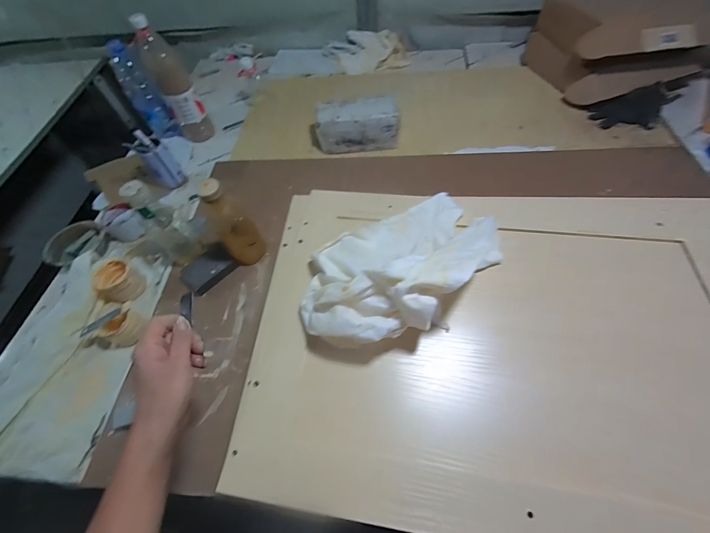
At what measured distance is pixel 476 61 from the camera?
1.105 metres

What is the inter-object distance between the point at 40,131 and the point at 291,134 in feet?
2.967

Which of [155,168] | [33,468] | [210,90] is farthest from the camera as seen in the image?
[210,90]

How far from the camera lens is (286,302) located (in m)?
0.395

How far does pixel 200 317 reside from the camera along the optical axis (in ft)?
2.046

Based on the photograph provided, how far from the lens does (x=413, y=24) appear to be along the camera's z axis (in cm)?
112.5

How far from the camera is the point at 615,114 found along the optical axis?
885 mm

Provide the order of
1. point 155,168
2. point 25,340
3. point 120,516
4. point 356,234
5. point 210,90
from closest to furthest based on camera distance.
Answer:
point 120,516
point 356,234
point 25,340
point 155,168
point 210,90

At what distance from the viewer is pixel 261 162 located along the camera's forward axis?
0.847 m

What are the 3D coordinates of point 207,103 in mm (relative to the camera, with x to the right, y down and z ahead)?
(-512, -567, 1087)

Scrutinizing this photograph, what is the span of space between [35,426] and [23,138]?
96.9cm

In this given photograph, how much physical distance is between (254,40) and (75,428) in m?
1.309

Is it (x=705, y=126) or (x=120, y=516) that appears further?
(x=705, y=126)

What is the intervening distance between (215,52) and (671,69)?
4.914 ft

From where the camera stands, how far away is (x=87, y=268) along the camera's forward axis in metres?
0.650

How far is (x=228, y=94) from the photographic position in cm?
109.7

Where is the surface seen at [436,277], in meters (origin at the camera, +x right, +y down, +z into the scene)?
(0.076, 0.010, 0.291)

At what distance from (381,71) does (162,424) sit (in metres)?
1.160

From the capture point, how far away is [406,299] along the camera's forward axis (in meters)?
0.293

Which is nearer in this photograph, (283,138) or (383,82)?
(283,138)

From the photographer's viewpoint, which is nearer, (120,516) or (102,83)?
(120,516)

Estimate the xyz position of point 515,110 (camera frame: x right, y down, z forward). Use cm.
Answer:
(47.7, -46.4, 92.7)

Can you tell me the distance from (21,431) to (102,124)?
1605 mm
